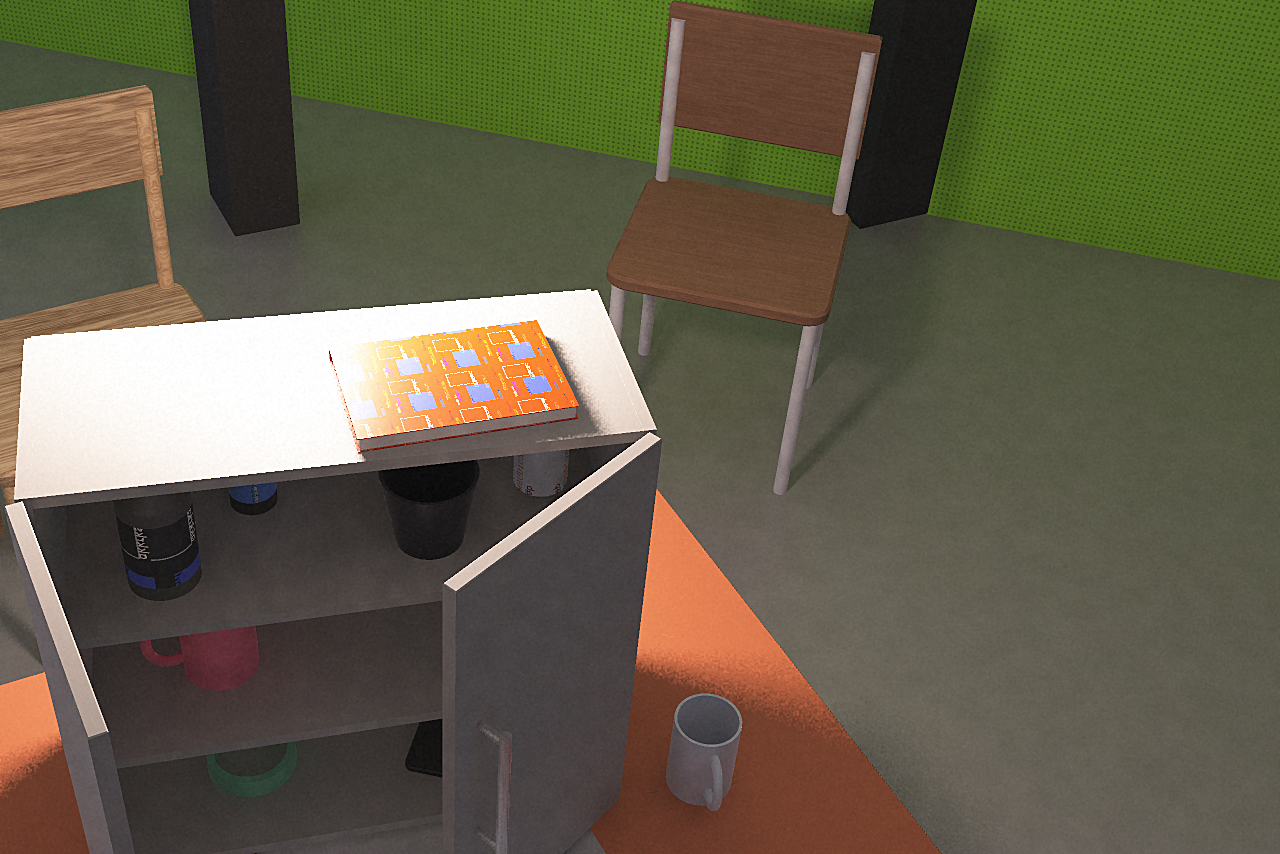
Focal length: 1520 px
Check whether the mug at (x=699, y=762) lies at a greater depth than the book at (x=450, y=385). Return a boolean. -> True
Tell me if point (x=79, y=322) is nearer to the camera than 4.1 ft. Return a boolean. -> False
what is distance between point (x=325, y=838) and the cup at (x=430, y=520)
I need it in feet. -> 1.4
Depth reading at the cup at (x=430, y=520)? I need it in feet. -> 4.4
